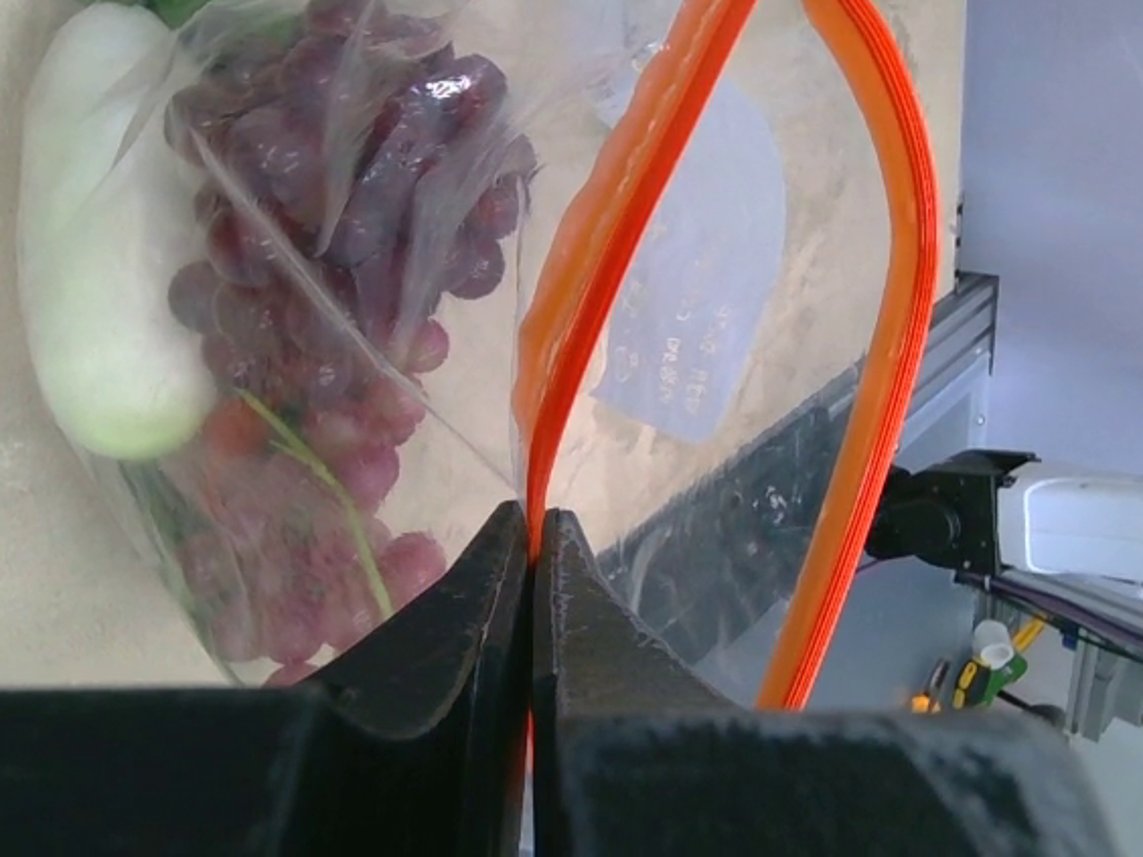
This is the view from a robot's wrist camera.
Find the depth of the white-green radish at (102, 219).

9.7 in

The length of the white-green radish at (102, 219) is what?

5.2 in

